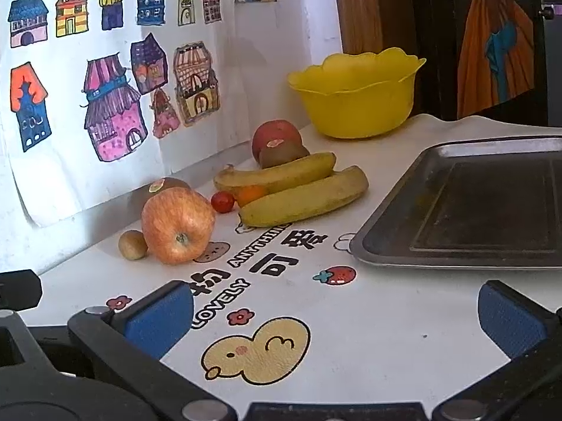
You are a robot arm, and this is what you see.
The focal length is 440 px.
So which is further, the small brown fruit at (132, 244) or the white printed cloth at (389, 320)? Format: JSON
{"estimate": "small brown fruit"}
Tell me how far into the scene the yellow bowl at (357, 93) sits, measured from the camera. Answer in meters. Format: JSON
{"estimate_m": 0.599}
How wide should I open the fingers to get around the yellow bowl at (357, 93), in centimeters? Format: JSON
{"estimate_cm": 16.7}
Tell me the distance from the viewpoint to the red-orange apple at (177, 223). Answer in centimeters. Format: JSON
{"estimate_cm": 34.0}
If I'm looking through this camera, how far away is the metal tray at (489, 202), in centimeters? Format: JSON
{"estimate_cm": 39.7}
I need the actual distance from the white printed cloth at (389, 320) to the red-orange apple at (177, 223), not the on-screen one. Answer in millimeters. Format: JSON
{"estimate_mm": 185}
